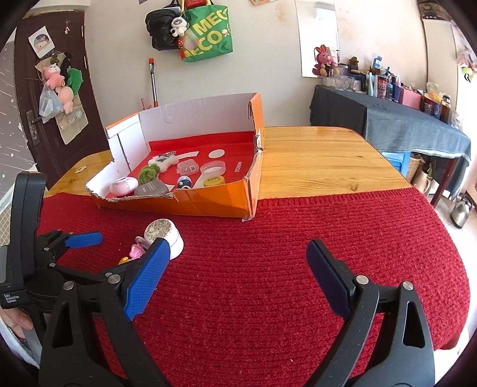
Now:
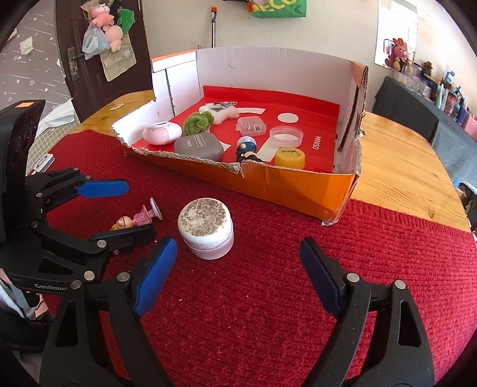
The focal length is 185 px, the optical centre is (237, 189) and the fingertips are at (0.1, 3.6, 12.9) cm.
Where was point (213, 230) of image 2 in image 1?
[164, 235]
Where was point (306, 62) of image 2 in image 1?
[221, 105]
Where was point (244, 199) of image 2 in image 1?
[187, 218]
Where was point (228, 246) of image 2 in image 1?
[180, 248]
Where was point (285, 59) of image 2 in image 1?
[206, 107]
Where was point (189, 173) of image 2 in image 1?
[147, 210]
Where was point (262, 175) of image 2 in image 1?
[187, 196]
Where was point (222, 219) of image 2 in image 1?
[169, 228]
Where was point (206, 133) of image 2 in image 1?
[155, 180]
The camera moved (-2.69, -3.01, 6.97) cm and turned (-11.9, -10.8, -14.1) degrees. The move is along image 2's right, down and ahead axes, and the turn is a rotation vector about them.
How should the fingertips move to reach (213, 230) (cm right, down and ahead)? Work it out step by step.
In image 1: (164, 235)
Lens distortion: small
Corrected for the turn = (164, 235) rotated by (11.9, 10.8, 14.1) degrees = (199, 181)
Disparity in y = 181 - 230 = -49 px
Pixels from centre = 181 - 189 = -8 px
Depth = (focal length × move down - pixels from centre × move ahead) / disparity = (185 × (-3.01) - (-8) × 6.97) / (-49) = (-556.85 - (-55.76)) / (-49) = -501.09 / (-49) = 10.2 cm
Right of the camera = (x - centre x) × depth / focal length = (213 - 237) × 10.2 / 185 = -1.3 cm
Down from the camera = (y - centre y) × depth / focal length = (230 - 189) × 10.2 / 185 = 2.3 cm
Offset = (right, down, depth) - fingertips = (-1.3, 2.3, 10.2) - (0.1, 3.6, 12.9) = (-1.4, -1.3, -2.7) cm
If I closed now, would that point be between the fingertips? no
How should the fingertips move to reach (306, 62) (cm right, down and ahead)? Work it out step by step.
In image 1: (221, 105)
Lens distortion: too large to triangulate
Estimated depth ≈ 21.4 cm
Right of the camera ≈ 10.4 cm
Down from the camera ≈ -19.2 cm
Offset = (right, down, depth) - fingertips = (10.4, -19.2, 21.4) - (0.1, 3.6, 12.9) = (10.3, -22.8, 8.5) cm
If I closed now, would that point be between the fingertips? no
